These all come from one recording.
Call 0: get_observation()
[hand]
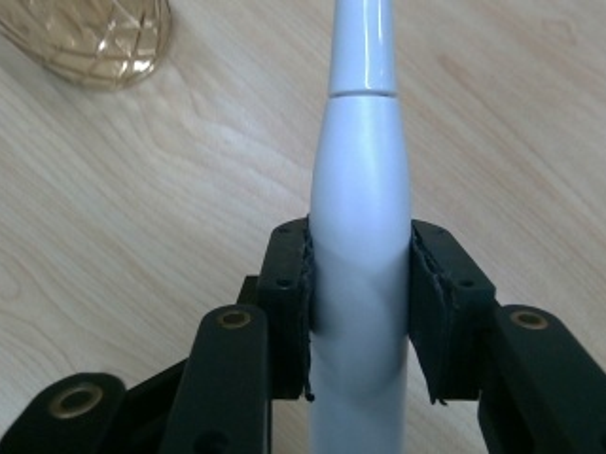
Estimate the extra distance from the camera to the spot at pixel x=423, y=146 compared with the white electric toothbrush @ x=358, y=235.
Around 4.6 inches

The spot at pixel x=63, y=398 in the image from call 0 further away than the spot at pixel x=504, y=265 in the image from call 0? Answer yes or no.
No

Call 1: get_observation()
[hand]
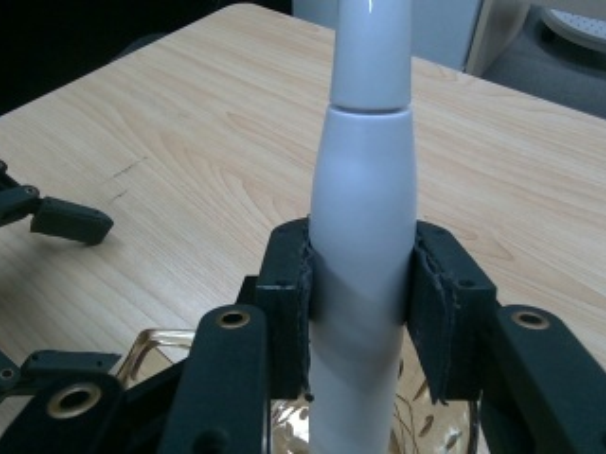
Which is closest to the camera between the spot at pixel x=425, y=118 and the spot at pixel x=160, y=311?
The spot at pixel x=160, y=311

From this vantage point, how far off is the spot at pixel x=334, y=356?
Around 3.8 inches

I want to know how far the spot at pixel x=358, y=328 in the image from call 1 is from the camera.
Around 3.6 inches

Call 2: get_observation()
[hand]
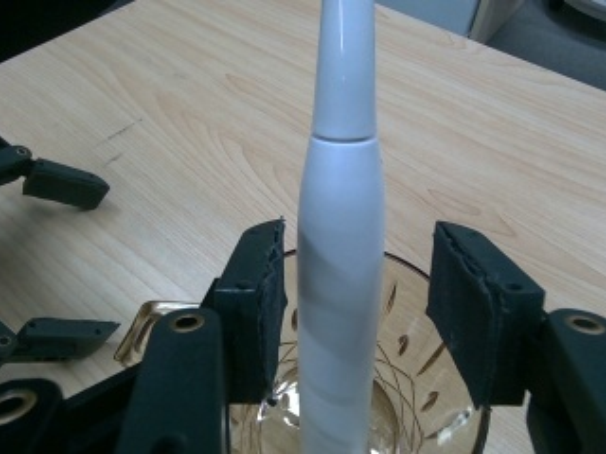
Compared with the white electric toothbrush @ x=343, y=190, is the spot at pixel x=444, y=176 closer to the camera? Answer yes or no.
No

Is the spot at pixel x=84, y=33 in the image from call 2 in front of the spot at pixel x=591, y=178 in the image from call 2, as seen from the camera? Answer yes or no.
No

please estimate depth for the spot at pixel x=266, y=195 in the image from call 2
Around 10.7 inches

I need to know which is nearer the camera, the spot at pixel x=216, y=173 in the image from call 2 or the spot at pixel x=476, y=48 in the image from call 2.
The spot at pixel x=216, y=173 in the image from call 2

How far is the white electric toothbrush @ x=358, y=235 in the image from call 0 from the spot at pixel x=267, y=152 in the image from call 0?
Around 5.0 inches

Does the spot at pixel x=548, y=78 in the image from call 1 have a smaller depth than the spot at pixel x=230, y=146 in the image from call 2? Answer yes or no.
No

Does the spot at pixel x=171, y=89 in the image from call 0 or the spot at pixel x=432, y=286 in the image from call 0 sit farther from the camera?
The spot at pixel x=171, y=89 in the image from call 0

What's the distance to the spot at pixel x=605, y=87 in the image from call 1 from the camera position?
Around 52.2 inches

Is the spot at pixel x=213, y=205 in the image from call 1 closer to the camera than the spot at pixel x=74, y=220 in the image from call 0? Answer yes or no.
No

